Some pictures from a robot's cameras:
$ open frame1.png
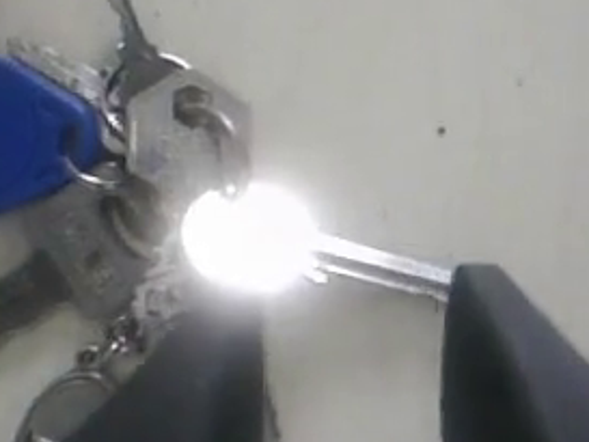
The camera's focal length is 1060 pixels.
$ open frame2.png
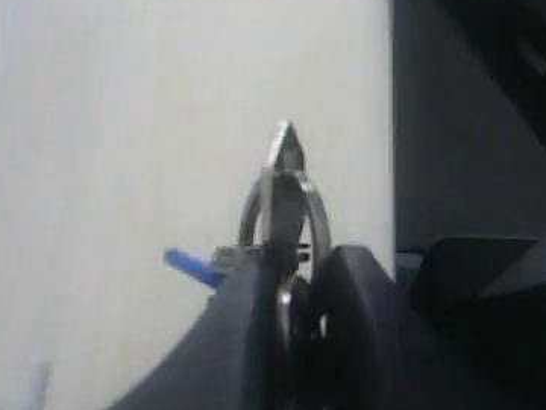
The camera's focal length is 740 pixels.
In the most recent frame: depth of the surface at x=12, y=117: The z-distance from the camera to the surface at x=12, y=117 is 0.289 m.
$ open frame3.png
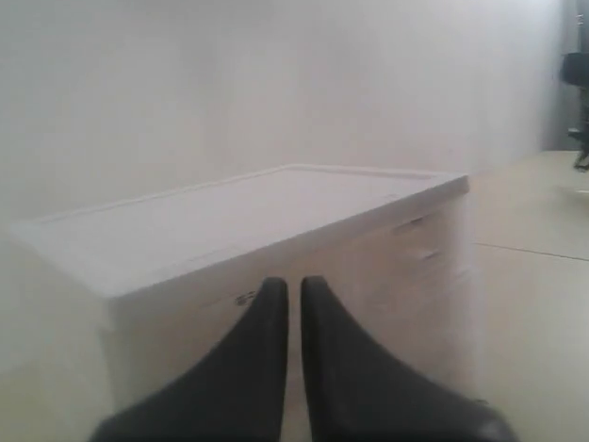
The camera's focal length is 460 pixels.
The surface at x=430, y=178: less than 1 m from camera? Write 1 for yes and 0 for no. 1
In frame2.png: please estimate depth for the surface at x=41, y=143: The range from the camera to the surface at x=41, y=143 is 0.283 m.
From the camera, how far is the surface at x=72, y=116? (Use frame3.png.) The range from the camera to the surface at x=72, y=116 is 0.495 m.
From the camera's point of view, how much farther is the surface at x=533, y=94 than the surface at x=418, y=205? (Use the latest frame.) Along the depth axis, the surface at x=533, y=94 lies beyond the surface at x=418, y=205 by 0.958 m.
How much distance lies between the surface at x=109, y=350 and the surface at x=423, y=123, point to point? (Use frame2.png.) A string stretched from the surface at x=109, y=350 to the surface at x=423, y=123 would measure 0.131 m.
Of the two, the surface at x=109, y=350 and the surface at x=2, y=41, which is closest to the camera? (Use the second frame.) Between the surface at x=109, y=350 and the surface at x=2, y=41, the one that comes first in depth is the surface at x=109, y=350.
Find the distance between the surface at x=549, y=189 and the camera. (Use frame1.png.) The distance from the camera to the surface at x=549, y=189 is 0.192 m.
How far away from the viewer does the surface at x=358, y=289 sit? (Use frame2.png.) The z-distance from the camera to the surface at x=358, y=289 is 0.108 m.
